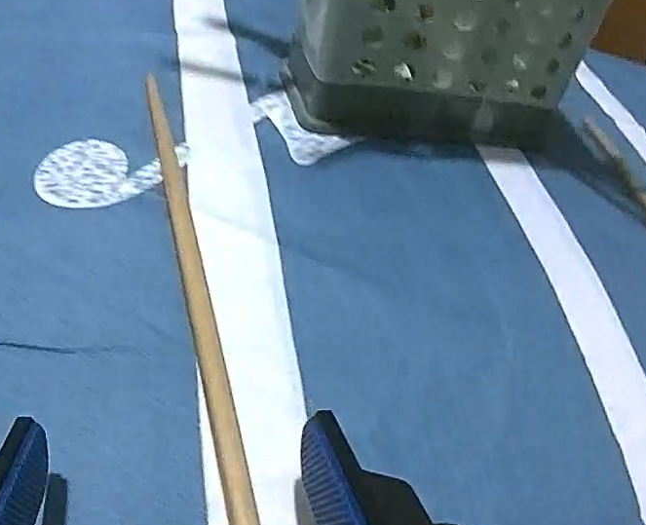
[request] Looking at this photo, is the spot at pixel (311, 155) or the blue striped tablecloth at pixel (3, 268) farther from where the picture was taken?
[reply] the spot at pixel (311, 155)
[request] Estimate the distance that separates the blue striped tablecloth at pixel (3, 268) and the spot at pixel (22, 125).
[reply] 7.5 cm
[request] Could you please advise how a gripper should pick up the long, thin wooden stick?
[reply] Grip gently across its narrow width.
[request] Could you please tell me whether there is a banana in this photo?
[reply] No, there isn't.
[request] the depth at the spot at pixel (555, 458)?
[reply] 16.6 cm
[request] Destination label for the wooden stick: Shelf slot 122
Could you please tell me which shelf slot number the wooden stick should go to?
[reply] The wooden stick should go to shelf slot 122.
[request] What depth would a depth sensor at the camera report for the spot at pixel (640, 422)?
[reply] 18.3 cm
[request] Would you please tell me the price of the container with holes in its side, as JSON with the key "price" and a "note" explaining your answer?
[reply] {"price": null, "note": "The price can't be told from the photo."}
